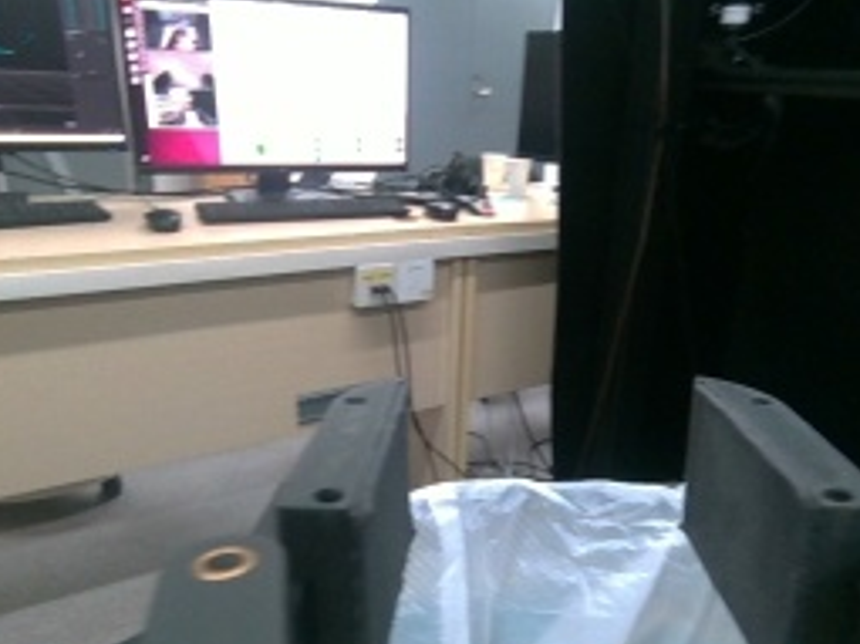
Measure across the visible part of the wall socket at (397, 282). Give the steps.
Actual size ≈ 16.5 cm
Opposite edges: (354, 286), (431, 280)
Size in pixels = sqrt((431 - 354)^2 + (286 - 280)^2) = 77 px
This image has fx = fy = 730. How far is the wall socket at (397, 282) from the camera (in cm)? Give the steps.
Depth = focal length * actual size / size in pixels = 730 * 16.5 / 77 = 156.4 cm
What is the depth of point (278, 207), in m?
1.54
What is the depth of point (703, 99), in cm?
130.4
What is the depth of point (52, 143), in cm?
144.8
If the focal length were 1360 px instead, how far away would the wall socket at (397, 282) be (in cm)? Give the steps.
Depth = focal length * actual size / size in pixels = 1360 * 16.5 / 77 = 291.4 cm
